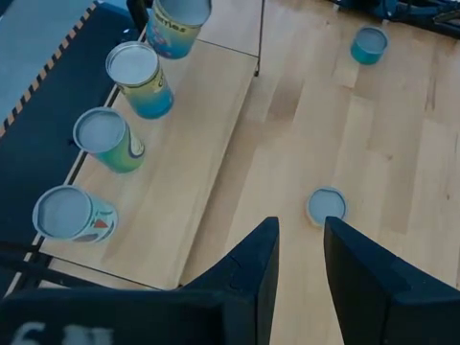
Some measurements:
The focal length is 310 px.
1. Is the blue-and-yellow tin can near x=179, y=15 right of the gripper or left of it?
The blue-and-yellow tin can near x=179, y=15 lies to the gripper's left.
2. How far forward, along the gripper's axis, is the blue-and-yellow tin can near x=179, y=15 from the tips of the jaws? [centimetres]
Along the gripper's pointing direction, the blue-and-yellow tin can near x=179, y=15 lies ahead of the fingertips by 32.6 cm.
